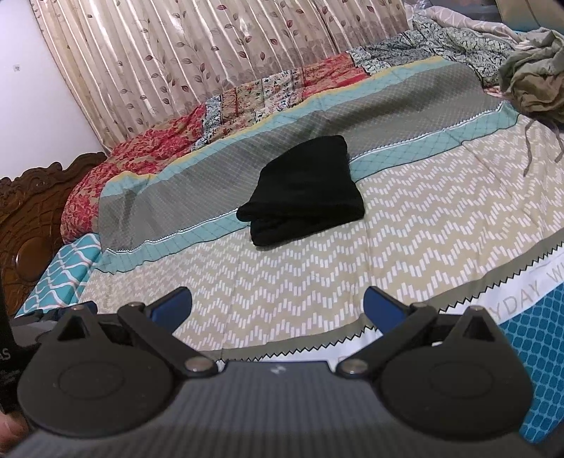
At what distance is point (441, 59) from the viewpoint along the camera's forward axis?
1.815 ft

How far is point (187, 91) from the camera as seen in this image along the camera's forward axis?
48.24 inches

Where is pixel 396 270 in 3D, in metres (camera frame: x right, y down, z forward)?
(0.140, 0.050, 0.288)

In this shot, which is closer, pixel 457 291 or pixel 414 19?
pixel 457 291

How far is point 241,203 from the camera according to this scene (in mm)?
641

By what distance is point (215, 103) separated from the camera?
1053 millimetres

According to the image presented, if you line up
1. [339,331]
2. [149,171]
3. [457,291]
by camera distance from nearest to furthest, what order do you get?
[457,291] < [339,331] < [149,171]

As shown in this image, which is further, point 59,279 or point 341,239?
point 59,279

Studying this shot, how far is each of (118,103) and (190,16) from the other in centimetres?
66.1

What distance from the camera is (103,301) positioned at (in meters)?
0.57

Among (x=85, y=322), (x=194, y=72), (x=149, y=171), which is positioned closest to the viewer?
(x=85, y=322)

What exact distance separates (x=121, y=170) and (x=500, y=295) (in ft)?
3.98

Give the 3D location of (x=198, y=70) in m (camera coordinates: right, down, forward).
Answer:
(-0.408, -0.816, 1.155)

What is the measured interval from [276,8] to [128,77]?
2.939 ft

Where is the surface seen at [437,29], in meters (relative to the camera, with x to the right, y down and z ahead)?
(0.644, -0.802, 0.688)

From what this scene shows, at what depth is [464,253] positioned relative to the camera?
0.819 feet

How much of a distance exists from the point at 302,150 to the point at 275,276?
10.50 inches

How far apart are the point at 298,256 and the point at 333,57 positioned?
1.01m

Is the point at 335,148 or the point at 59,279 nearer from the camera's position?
the point at 335,148

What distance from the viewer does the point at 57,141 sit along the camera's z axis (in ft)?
3.41

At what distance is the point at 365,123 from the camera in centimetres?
60.4

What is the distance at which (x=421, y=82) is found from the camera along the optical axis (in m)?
0.54

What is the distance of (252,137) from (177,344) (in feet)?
2.32
